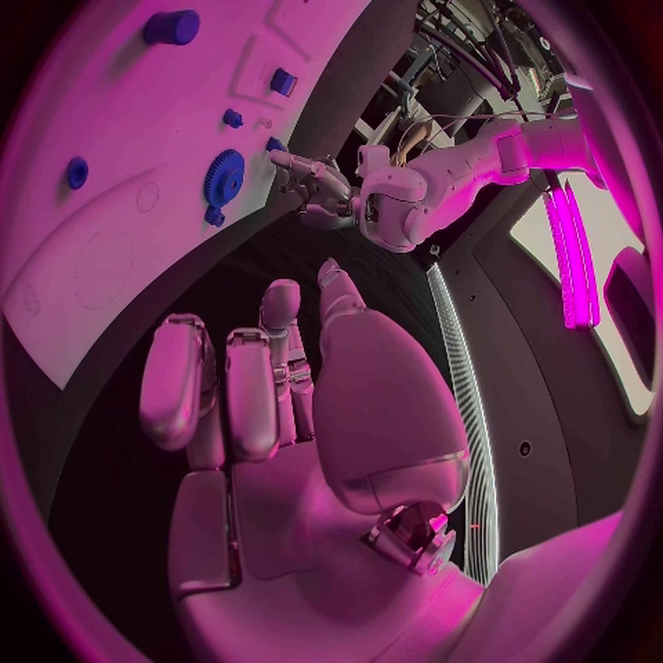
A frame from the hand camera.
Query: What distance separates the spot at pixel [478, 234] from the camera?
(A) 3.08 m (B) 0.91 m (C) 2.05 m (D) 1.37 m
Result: C
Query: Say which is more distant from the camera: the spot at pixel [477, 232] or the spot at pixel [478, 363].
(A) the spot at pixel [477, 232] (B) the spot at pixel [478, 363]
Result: A
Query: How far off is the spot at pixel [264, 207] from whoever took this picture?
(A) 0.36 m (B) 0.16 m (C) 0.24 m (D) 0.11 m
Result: A
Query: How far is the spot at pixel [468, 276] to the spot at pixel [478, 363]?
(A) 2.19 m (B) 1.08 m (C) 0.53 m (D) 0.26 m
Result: B
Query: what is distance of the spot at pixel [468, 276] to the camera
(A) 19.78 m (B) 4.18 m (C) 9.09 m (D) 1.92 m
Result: D
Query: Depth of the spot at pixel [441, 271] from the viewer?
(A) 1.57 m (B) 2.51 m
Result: B
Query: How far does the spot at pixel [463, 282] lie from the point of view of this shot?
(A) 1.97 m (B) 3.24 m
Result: A
